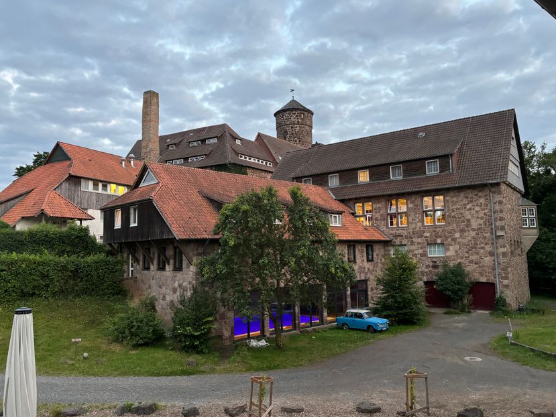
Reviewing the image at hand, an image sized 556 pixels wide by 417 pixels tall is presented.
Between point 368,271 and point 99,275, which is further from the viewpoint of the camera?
point 368,271

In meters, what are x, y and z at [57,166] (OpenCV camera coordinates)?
(-19.34, -3.68, 36.61)

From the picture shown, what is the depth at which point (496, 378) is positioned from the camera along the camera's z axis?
13.8m

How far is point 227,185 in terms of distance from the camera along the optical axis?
2474 cm

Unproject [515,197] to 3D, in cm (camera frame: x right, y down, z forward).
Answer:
(1755, -82, 3078)

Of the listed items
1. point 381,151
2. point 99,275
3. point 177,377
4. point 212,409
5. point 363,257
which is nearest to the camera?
point 212,409

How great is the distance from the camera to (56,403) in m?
11.4

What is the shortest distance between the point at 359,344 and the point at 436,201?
1450 centimetres

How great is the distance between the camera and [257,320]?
21.0 metres

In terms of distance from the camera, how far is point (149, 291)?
22.4m

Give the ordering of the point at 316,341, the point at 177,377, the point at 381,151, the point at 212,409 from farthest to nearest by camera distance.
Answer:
the point at 381,151 → the point at 316,341 → the point at 177,377 → the point at 212,409

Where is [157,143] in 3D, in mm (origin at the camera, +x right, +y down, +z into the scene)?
(-11322, -6168, 39351)

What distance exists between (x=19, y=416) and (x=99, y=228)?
101 feet

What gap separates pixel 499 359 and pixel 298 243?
9.05 metres

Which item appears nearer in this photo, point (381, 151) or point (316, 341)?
point (316, 341)

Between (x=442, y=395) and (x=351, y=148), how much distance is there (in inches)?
1083

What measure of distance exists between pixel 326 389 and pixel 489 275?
19.3 metres

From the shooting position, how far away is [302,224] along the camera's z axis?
1745 cm

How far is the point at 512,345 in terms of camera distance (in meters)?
18.1

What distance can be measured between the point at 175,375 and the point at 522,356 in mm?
13279

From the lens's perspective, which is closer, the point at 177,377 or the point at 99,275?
the point at 177,377

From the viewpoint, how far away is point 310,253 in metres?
17.3

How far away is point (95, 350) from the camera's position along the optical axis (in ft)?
56.0
